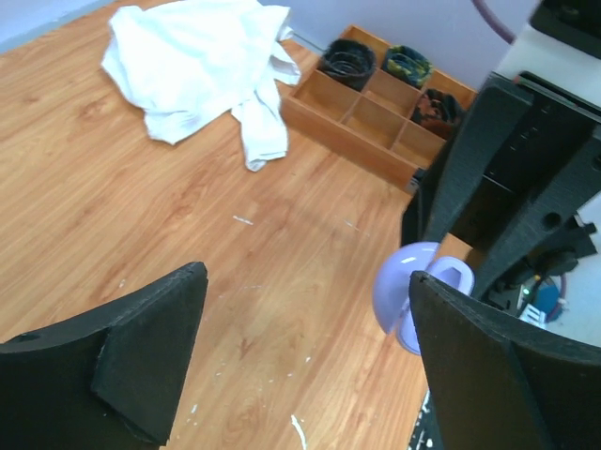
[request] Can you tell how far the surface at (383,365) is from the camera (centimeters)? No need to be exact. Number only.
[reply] 42
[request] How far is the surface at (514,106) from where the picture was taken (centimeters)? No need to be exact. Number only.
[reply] 16
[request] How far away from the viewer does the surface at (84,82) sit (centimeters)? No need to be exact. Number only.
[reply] 51
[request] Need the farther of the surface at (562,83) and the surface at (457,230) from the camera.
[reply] surface at (457,230)
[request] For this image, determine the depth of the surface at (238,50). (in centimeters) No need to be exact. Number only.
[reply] 55
